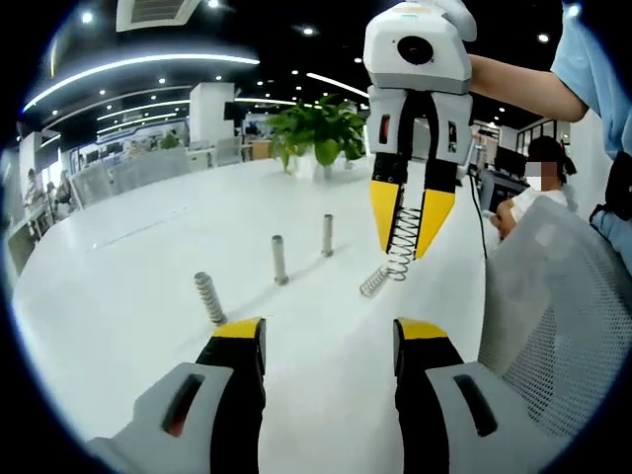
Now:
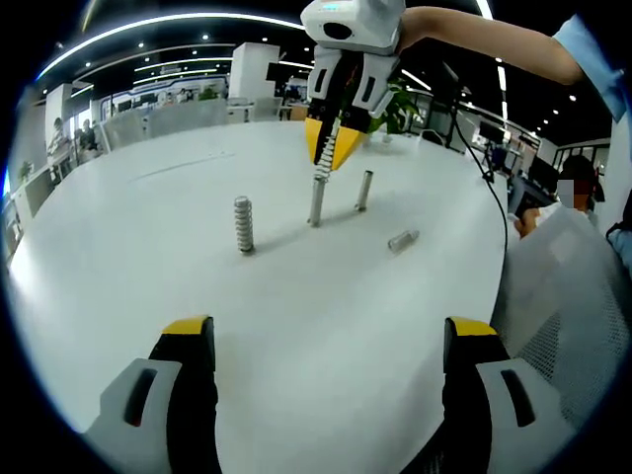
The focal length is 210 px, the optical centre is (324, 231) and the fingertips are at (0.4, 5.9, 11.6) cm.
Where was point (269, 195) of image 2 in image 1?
[234, 254]
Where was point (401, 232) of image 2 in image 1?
[373, 272]
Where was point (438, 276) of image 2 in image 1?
[418, 311]
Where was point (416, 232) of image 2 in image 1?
[388, 268]
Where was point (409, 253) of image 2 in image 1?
[384, 293]
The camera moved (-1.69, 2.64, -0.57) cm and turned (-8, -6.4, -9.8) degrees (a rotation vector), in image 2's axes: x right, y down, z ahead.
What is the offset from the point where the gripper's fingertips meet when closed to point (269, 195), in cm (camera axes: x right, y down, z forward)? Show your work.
In image 1: (234, 254)
Lens distortion: too large to triangulate
Estimated depth: about 31.0 cm
Right of the camera: about -8.5 cm
Down from the camera: about -5.6 cm
From the fingertips = (right, down, depth) - fingertips = (-8.5, -5.6, 31.0) - (0.4, 5.9, 11.6) = (-8.9, -11.5, 19.4) cm
Would closing now pinch that exact spot? no
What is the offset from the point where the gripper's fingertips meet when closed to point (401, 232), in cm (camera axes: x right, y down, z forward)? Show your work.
In image 1: (373, 272)
Lens distortion: small
With the camera's turn undone = (373, 272) rotated by (8, 6.4, 9.8) degrees = (392, 253)
Shift in y = 253 - 232 = 21 px
Pixels from centre = 253 - 231 = 22 px
Depth = (focal length * move down - pixels from centre * move ahead) / shift = (210 * 2.64 - 22 * (-0.57)) / 21 = (554.4 - (-12.54)) / 21 = 566.94 / 21 = 27.0 cm
Right of the camera: about 10.4 cm
Down from the camera: about 0.2 cm
From the fingertips = (right, down, depth) - fingertips = (10.4, 0.2, 27.0) - (0.4, 5.9, 11.6) = (10.0, -5.7, 15.4) cm
Would closing now pinch that exact spot? no
